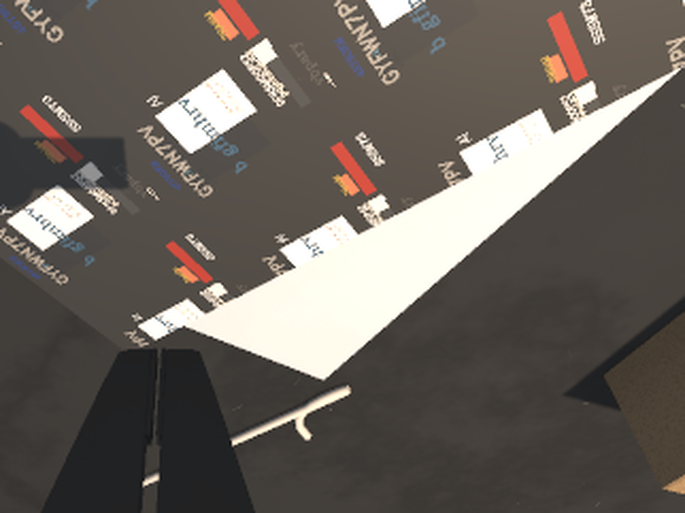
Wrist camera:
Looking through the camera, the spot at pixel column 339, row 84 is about 19.9 cm away.
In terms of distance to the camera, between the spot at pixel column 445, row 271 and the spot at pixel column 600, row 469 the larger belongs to the spot at pixel column 600, row 469.
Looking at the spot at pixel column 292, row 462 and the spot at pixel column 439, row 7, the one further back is the spot at pixel column 292, row 462.
